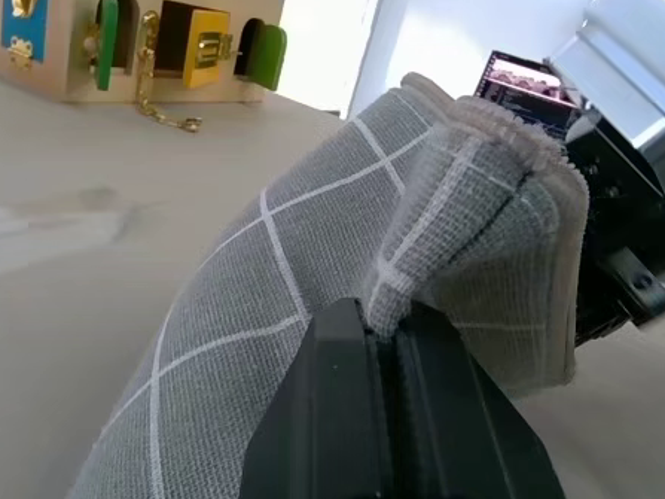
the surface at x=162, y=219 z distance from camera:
34.3 centimetres
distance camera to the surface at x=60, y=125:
47.5 centimetres
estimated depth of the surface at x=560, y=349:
11.7 centimetres
